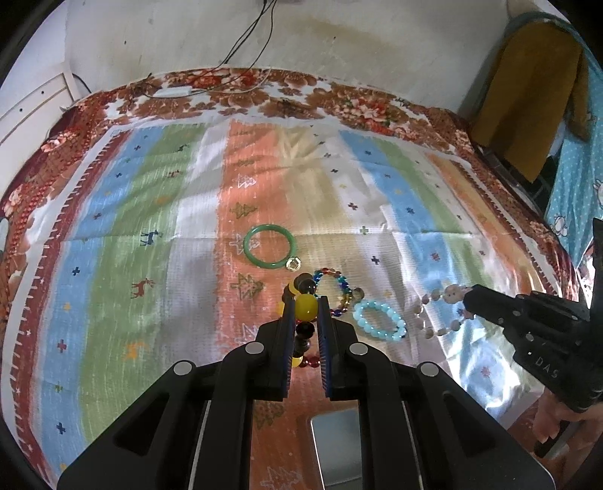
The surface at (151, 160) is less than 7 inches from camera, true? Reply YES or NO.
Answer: NO
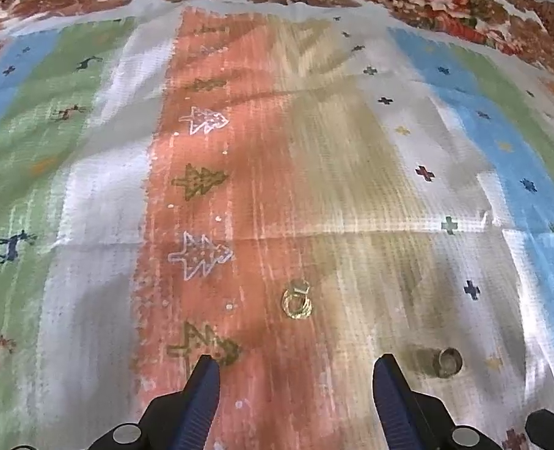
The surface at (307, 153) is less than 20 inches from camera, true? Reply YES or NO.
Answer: YES
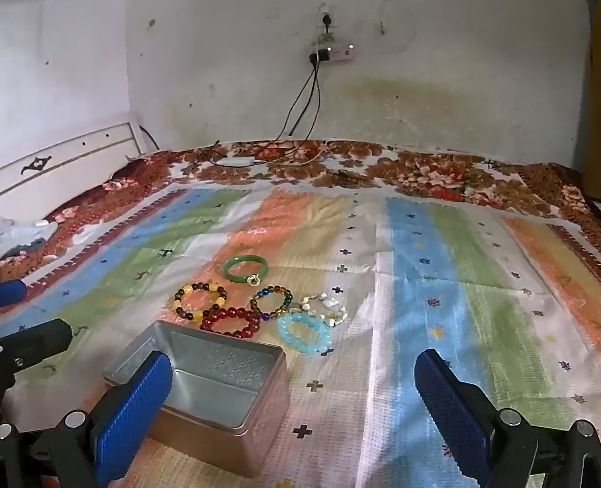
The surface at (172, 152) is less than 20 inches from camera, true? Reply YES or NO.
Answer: NO
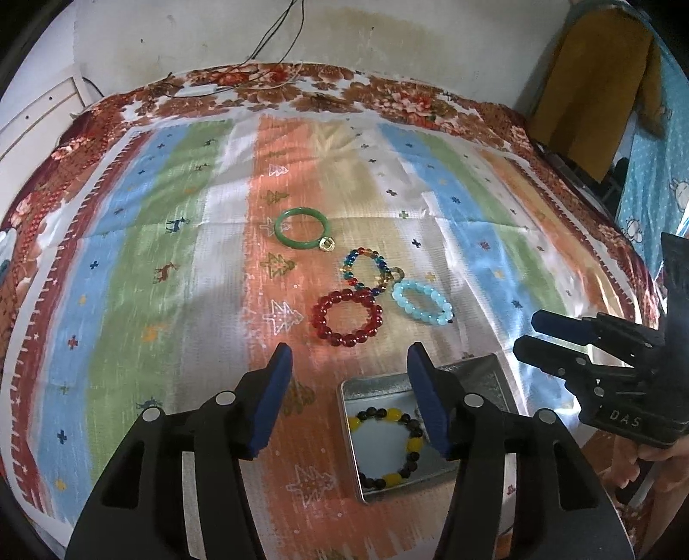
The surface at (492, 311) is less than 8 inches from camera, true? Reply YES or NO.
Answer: NO
